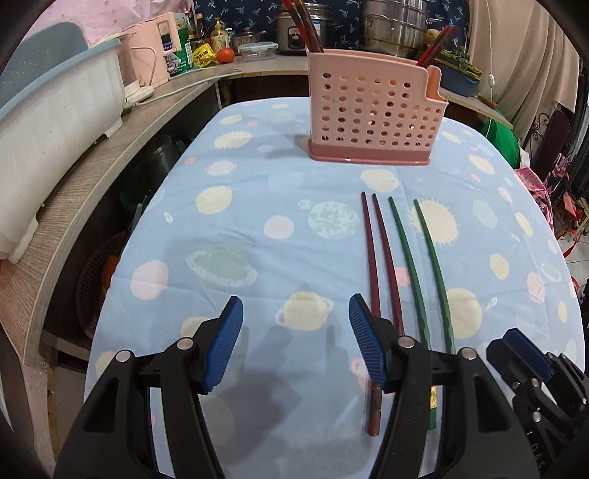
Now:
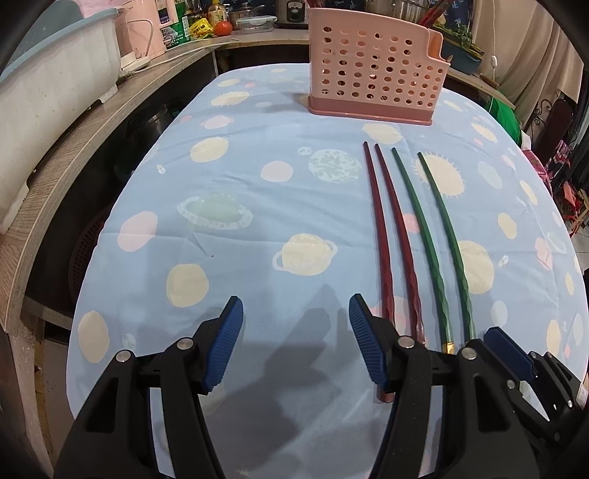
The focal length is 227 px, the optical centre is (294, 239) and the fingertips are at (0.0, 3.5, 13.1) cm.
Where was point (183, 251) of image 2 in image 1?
[194, 304]
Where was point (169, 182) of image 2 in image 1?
[177, 232]
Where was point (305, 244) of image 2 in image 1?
[304, 301]
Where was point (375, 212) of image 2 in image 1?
[369, 267]
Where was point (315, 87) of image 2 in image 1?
[315, 134]
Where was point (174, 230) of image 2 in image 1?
[184, 283]
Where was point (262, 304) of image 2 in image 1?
[264, 351]
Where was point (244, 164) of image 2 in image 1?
[247, 219]
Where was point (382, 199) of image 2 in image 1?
[377, 253]
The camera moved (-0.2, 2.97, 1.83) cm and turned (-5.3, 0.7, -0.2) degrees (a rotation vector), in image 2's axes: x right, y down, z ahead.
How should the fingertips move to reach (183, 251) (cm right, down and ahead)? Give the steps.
Same point in image 1: (194, 304)
Lens distortion: too large to triangulate
Depth by eye ≈ 16.1 cm
Right of the camera ≈ -8.7 cm
Down from the camera ≈ 0.9 cm
Offset = (right, down, depth) - fingertips = (-8.7, 0.9, 16.1) - (0.0, 3.5, 13.1) = (-8.7, -2.6, 3.0) cm
If I closed now, would that point be between the fingertips? no
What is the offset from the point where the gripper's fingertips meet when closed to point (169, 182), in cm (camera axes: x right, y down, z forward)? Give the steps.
Same point in image 1: (177, 232)
Lens distortion: too large to triangulate
Depth by eye ≈ 20.1 cm
Right of the camera ≈ -12.7 cm
Down from the camera ≈ -5.8 cm
Offset = (right, down, depth) - fingertips = (-12.7, -5.8, 20.1) - (0.0, 3.5, 13.1) = (-12.7, -9.3, 7.0) cm
If I closed now, would that point be between the fingertips? no
